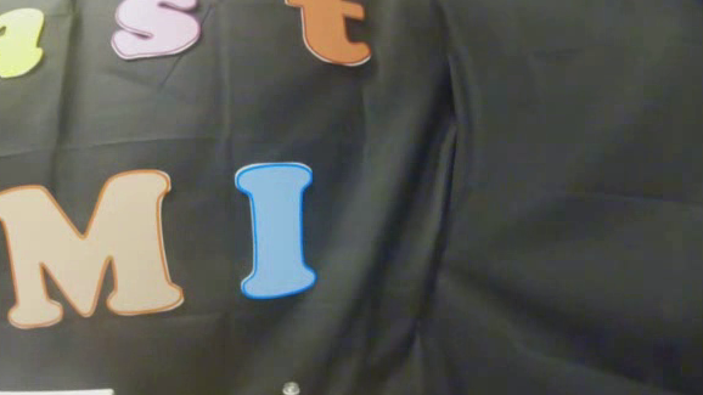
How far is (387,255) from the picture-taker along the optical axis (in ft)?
2.90

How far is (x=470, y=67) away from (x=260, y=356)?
98.0 cm

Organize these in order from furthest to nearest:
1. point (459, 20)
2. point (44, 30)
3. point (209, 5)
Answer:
point (459, 20) > point (209, 5) > point (44, 30)

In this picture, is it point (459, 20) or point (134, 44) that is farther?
point (459, 20)

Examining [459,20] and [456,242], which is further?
[459,20]

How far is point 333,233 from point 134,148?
45.5 cm

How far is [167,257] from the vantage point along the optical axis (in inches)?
25.87

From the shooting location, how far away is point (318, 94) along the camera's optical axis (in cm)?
86.0

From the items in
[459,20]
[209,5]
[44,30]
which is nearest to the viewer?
[44,30]

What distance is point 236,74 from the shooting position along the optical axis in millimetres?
772

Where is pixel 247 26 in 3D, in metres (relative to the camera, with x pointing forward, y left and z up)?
(0.802, 0.199, 0.461)

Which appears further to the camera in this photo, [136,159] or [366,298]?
[366,298]

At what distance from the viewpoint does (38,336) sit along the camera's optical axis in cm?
51.3

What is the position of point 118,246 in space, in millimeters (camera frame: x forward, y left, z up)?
(612, 422, -89)

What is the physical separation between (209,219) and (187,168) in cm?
12.2

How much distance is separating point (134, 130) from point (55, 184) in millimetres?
194

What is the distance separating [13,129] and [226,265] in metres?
0.55

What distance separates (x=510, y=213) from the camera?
81.3 centimetres

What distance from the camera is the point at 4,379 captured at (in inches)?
17.99

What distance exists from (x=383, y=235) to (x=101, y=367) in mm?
680

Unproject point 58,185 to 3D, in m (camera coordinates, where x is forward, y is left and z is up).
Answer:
(0.575, 0.529, 0.055)

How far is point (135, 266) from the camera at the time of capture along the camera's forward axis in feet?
2.04

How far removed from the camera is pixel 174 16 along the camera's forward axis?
2.416 feet
